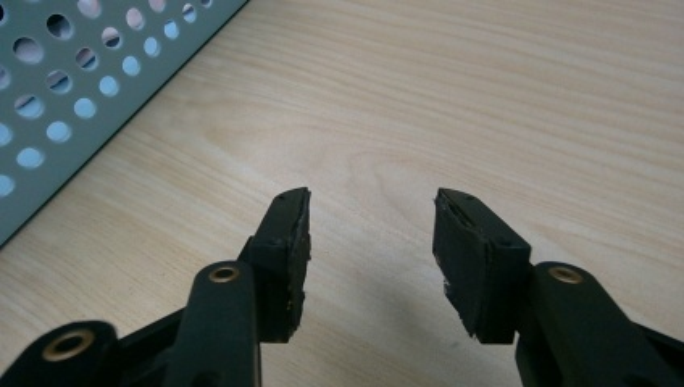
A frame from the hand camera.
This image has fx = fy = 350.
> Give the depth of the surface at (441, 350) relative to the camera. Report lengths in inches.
I'd say 5 in.
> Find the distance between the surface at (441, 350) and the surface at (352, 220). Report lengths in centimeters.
The distance is about 6 cm.
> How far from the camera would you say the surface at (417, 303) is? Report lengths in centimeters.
The depth is 13 cm.
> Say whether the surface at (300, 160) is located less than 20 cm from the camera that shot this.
Yes.
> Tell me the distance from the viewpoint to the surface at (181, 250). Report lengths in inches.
Somewhere near 6 in.
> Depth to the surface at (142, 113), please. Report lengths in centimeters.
19 cm or so.
